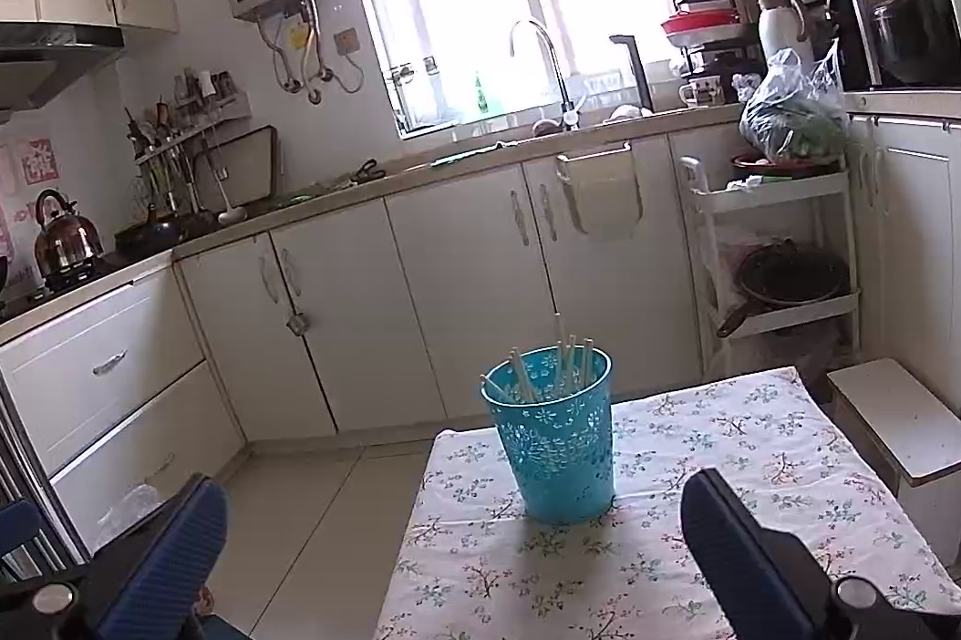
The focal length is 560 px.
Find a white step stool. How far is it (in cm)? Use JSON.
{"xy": [905, 429], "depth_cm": 68.4}
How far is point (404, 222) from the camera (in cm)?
143.8
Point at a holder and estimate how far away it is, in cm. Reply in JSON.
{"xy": [554, 437], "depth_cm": 51.2}
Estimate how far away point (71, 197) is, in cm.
175.4
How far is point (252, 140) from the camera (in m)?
1.947
